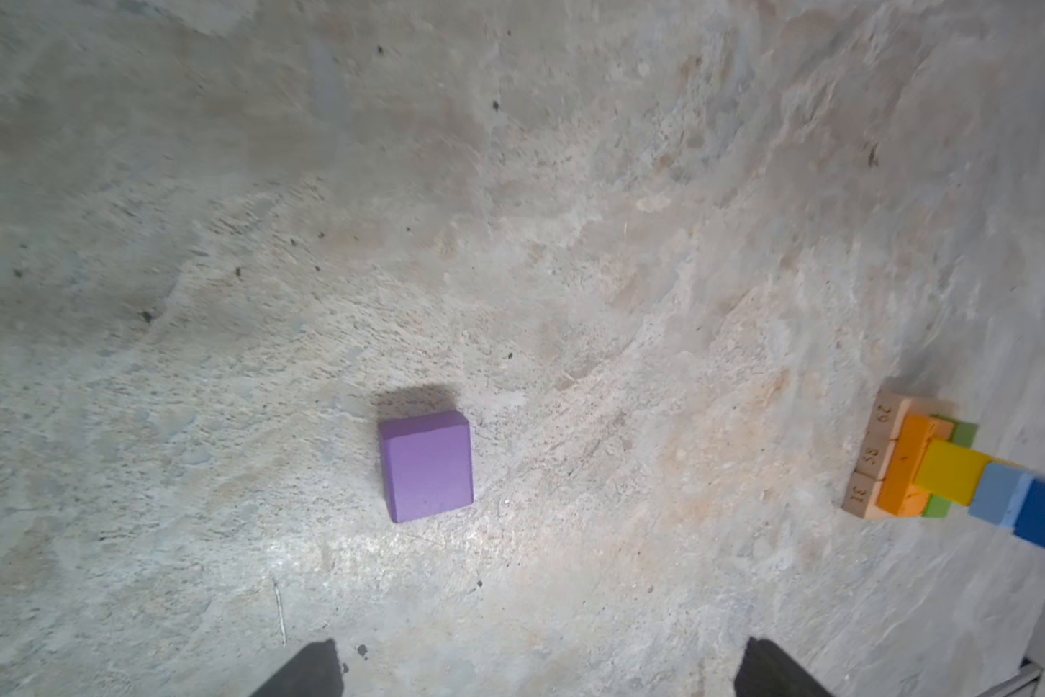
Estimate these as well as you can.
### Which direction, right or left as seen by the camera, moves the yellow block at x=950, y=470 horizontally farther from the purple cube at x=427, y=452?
Right

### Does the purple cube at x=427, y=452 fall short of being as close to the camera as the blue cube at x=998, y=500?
No

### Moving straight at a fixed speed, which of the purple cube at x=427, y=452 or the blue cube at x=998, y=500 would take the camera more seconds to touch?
The blue cube

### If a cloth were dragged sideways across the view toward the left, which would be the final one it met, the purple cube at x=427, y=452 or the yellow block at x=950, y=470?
The purple cube

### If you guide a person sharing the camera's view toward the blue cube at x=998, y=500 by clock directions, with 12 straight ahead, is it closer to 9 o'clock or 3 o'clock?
3 o'clock

